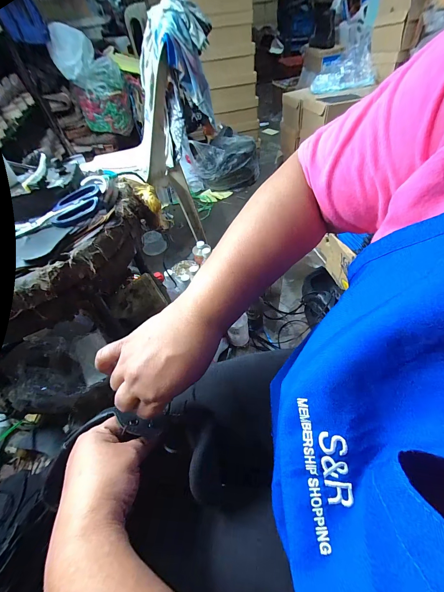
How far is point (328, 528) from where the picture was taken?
0.490 feet

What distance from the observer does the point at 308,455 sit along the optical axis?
161 mm

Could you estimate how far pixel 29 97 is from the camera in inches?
46.40

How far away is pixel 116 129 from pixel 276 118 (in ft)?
4.840

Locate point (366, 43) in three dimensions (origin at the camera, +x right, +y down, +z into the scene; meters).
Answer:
(0.572, -0.999, 1.007)

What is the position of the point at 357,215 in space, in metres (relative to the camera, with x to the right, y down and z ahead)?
(0.124, -0.074, 0.232)

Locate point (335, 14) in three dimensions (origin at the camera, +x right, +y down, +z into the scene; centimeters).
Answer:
(78.9, -193.8, 176.2)

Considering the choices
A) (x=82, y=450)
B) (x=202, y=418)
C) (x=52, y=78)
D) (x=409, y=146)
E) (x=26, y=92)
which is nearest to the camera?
(x=409, y=146)

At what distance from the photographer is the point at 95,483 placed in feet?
0.646

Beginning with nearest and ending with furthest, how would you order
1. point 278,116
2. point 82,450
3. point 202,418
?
point 82,450 → point 202,418 → point 278,116

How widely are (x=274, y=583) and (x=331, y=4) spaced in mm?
2906

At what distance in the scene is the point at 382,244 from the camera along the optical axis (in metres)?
0.187

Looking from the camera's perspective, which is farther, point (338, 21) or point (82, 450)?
point (338, 21)

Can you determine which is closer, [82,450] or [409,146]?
[409,146]

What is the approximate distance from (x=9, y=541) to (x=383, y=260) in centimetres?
69.5

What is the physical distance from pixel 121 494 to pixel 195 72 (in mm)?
905

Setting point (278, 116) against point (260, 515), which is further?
point (278, 116)

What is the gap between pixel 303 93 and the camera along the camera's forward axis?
1.014m

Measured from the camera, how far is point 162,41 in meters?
0.626

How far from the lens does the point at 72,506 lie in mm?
185

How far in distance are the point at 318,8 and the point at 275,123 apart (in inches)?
28.94

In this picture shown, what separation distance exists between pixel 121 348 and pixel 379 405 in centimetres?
21.4

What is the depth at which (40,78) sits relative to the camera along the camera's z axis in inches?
49.10
